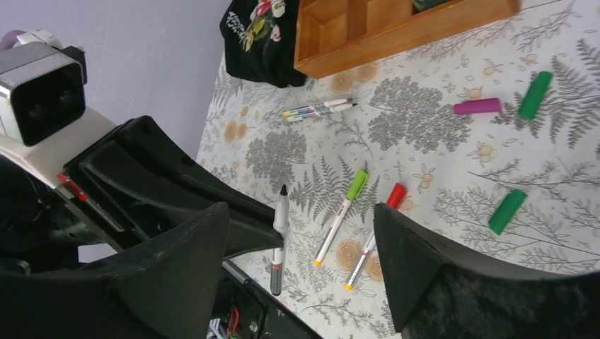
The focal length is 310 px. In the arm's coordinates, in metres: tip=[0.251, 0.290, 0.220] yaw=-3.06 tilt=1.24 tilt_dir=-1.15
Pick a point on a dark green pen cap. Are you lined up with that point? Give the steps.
Dark green pen cap: pixel (540, 84)
Where the gripper would land, going straight down: (458, 225)
Error right in the image ≈ 0.084 m
Error up in the image ≈ 0.116 m
Image right, in the arm's axes = (cos(yaw), sin(yaw)) = (cos(-3.06), sin(-3.06)) = (-0.997, -0.082)
Image up, in the arm's axes = (-sin(yaw), cos(yaw)) = (0.082, -0.997)
Move = error right × image right + error up × image up = 0.084 × (-0.997, -0.082) + 0.116 × (0.082, -0.997) = (-0.074, -0.123) m
Goal = tip + move = (0.251, 0.290) + (-0.074, -0.123) = (0.177, 0.167) m
Distance to move = √((-0.074)² + (-0.123)²) = 0.144 m
Lined up (within 0.02 m)? 0.144 ≥ 0.02, so no
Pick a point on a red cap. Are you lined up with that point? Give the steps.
Red cap: pixel (398, 193)
Where the gripper would land, going straight down: (458, 225)
Error right in the image ≈ -0.054 m
Error up in the image ≈ 0.036 m
Image right, in the arm's axes = (cos(yaw), sin(yaw)) = (cos(-3.06), sin(-3.06)) = (-0.997, -0.082)
Image up, in the arm's axes = (-sin(yaw), cos(yaw)) = (0.082, -0.997)
Move = error right × image right + error up × image up = -0.054 × (-0.997, -0.082) + 0.036 × (0.082, -0.997) = (0.057, -0.031) m
Goal = tip + move = (0.251, 0.290) + (0.057, -0.031) = (0.308, 0.259) m
Distance to move = √(0.057² + (-0.031)²) = 0.065 m
Lined up (within 0.02 m)? 0.065 ≥ 0.02, so no
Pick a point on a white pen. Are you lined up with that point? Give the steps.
White pen: pixel (361, 176)
Where the gripper would land, going straight down: (458, 225)
Error right in the image ≈ -0.102 m
Error up in the image ≈ 0.063 m
Image right, in the arm's axes = (cos(yaw), sin(yaw)) = (cos(-3.06), sin(-3.06)) = (-0.997, -0.082)
Image up, in the arm's axes = (-sin(yaw), cos(yaw)) = (0.082, -0.997)
Move = error right × image right + error up × image up = -0.102 × (-0.997, -0.082) + 0.063 × (0.082, -0.997) = (0.107, -0.054) m
Goal = tip + move = (0.251, 0.290) + (0.107, -0.054) = (0.358, 0.236) m
Distance to move = √(0.107² + (-0.054)²) = 0.120 m
Lined up (within 0.02 m)? 0.120 ≥ 0.02, so no
